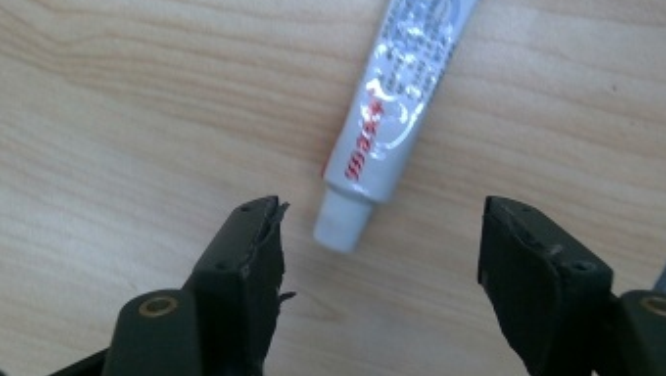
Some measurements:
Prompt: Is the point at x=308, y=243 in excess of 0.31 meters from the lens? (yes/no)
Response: No

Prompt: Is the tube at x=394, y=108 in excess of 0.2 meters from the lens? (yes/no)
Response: No

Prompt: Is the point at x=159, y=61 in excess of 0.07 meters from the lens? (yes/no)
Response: Yes

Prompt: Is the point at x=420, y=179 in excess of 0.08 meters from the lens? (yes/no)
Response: Yes

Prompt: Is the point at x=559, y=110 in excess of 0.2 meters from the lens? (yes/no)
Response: No

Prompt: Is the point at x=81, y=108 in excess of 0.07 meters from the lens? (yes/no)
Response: Yes

